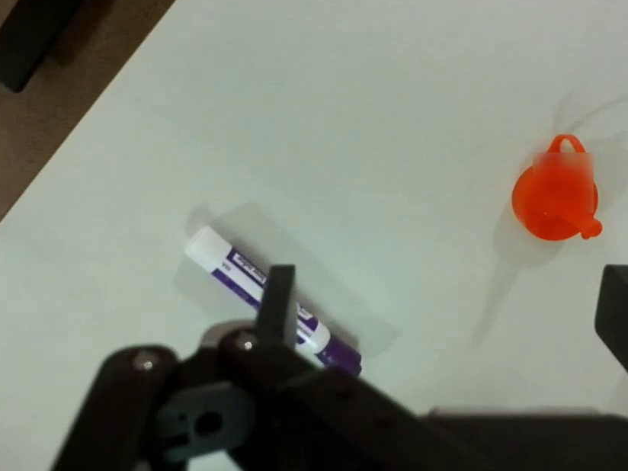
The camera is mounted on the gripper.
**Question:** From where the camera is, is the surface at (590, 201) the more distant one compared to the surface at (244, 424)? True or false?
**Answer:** True.

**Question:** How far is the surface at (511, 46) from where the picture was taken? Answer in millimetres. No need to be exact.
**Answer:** 264 mm.

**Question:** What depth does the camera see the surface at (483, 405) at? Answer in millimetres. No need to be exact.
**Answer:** 342 mm.

